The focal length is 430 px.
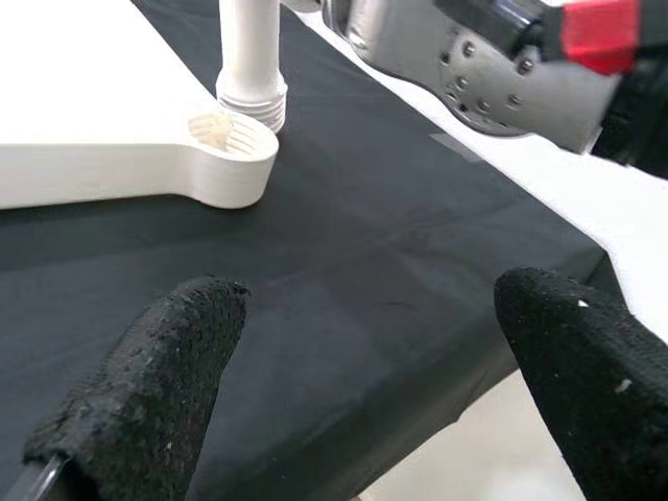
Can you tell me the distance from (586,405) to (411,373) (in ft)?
0.505

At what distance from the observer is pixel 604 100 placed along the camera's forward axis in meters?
0.138

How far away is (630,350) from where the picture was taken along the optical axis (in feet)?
0.210

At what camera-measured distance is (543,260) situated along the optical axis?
35.3 cm

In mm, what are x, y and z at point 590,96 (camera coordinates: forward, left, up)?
(140, -84, 51)

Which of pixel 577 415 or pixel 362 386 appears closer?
pixel 577 415

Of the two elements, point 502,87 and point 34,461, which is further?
point 502,87

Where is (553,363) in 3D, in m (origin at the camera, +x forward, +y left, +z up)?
(0.077, -0.039, -0.020)

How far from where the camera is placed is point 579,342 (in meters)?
0.071

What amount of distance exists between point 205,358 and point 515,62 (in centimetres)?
14.1

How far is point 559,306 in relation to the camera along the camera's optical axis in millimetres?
78

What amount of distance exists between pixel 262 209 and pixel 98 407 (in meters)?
0.220

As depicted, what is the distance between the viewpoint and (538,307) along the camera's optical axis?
8.4 cm

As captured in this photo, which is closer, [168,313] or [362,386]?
[168,313]

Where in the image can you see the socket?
(225, 142)

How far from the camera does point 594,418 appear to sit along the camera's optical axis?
6.7 cm

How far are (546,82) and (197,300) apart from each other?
0.136 metres

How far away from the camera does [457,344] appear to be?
24.3cm
